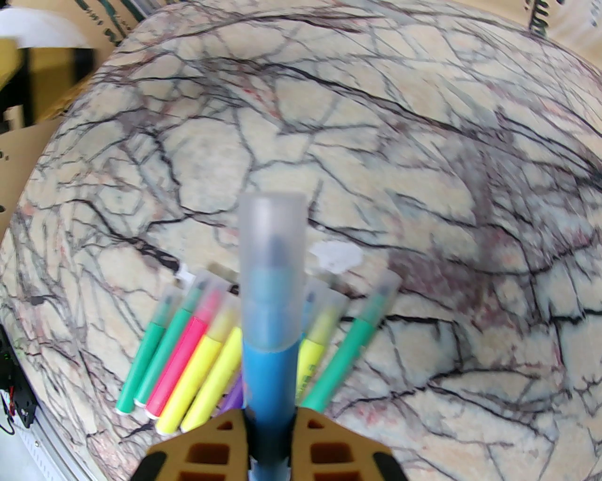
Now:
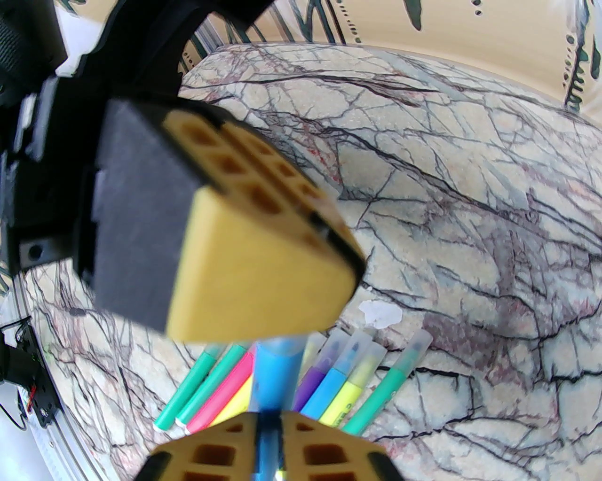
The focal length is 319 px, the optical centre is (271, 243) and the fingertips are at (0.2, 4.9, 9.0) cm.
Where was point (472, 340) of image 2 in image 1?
[450, 278]
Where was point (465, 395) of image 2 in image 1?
[449, 344]
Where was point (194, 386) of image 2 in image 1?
[147, 360]
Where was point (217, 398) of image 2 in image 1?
[171, 371]
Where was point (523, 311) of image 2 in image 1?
[507, 242]
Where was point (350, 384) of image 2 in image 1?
[309, 342]
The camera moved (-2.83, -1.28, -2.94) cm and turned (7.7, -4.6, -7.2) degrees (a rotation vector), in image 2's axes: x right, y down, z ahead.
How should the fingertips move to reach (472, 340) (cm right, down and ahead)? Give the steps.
Match in image 1: (450, 278)
Lens distortion: too large to triangulate
Estimated depth ≈ 19.5 cm
Right of the camera ≈ 15.5 cm
Down from the camera ≈ 7.5 cm
Offset = (right, down, depth) − fingertips = (15.5, 7.5, 19.5) − (0.2, 4.9, 9.0) = (15.3, 2.6, 10.5) cm
If I closed now, would that point be between the fingertips? no
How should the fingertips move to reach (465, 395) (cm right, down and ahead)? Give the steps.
Match in image 1: (449, 344)
Lens distortion: too large to triangulate
Estimated depth ≈ 17.8 cm
Right of the camera ≈ 14.4 cm
Down from the camera ≈ 11.3 cm
Offset = (right, down, depth) − fingertips = (14.4, 11.3, 17.8) − (0.2, 4.9, 9.0) = (14.2, 6.4, 8.8) cm
If I closed now, would that point be between the fingertips? no
